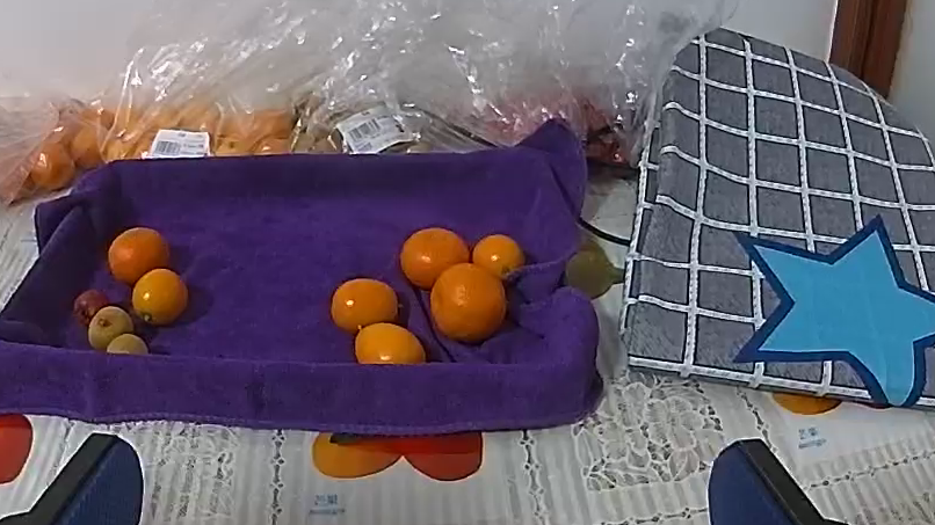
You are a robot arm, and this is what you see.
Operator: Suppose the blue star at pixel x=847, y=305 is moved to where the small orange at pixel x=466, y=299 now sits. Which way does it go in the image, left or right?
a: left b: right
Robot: a
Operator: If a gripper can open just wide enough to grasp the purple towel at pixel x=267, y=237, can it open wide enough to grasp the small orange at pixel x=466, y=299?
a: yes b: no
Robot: a
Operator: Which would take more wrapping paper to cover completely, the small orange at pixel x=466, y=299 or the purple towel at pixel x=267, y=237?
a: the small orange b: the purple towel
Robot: b
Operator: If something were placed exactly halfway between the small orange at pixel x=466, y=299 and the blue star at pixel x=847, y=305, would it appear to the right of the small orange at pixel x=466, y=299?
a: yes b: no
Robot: a
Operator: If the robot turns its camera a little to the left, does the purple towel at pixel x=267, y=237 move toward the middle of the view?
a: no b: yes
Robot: b
